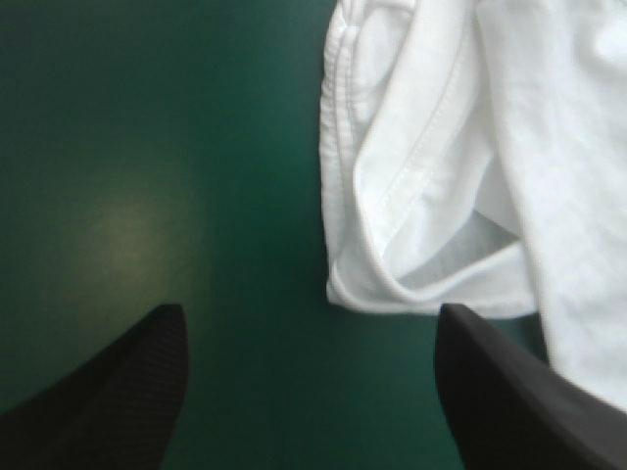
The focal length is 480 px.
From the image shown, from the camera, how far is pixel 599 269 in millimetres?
168

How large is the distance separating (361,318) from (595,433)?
11.0cm

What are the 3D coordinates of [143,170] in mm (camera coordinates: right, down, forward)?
(-59, -14, 171)

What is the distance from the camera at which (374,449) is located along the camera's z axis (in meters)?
0.179

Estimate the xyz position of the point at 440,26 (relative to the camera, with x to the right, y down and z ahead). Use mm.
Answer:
(43, -61, 162)

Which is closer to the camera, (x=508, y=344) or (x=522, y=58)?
(x=508, y=344)

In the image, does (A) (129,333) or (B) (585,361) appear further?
(B) (585,361)

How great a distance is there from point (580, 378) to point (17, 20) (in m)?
0.230

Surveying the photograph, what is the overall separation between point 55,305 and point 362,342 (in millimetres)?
112

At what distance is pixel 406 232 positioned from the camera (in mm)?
168

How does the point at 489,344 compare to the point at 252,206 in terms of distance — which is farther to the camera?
the point at 252,206

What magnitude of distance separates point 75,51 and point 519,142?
154mm

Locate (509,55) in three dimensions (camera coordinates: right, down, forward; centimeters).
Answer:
(6.5, -5.1, 15.9)

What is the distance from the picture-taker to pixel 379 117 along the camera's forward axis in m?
0.166

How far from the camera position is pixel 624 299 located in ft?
0.547

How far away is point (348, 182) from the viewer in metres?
0.169

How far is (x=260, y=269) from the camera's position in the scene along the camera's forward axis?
174 mm

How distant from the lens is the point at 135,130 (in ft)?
0.559

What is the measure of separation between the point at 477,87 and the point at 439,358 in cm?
9.4

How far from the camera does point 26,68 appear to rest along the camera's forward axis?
0.170m

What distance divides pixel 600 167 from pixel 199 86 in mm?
140
